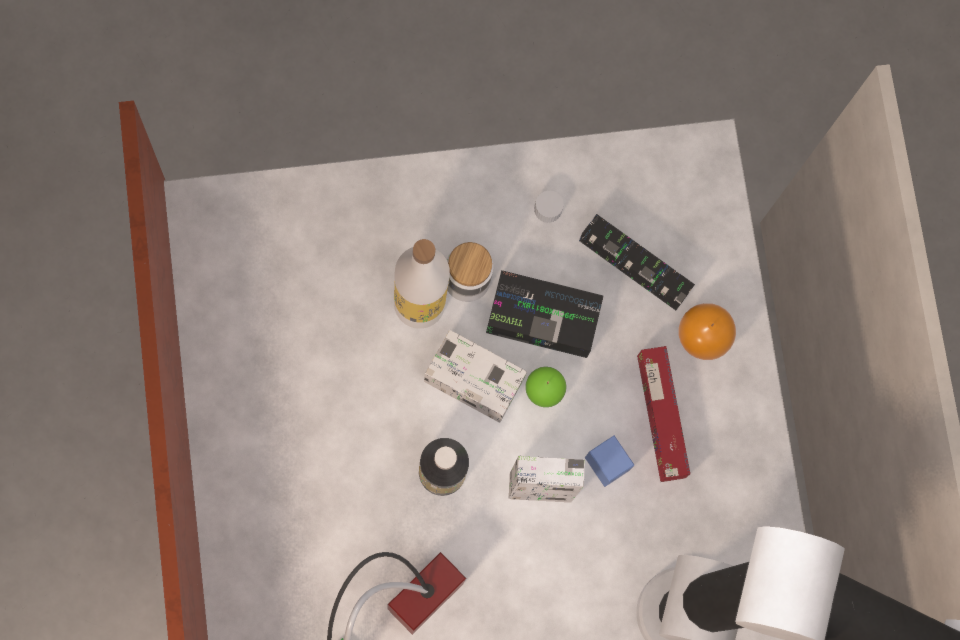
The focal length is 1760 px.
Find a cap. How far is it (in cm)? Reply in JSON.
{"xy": [548, 206], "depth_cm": 263.3}
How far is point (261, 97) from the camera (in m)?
3.398
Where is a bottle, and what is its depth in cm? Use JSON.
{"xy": [443, 466], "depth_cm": 242.1}
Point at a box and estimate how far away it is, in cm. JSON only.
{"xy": [474, 376], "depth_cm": 253.4}
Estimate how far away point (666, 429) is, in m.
2.547
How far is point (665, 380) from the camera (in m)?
2.563
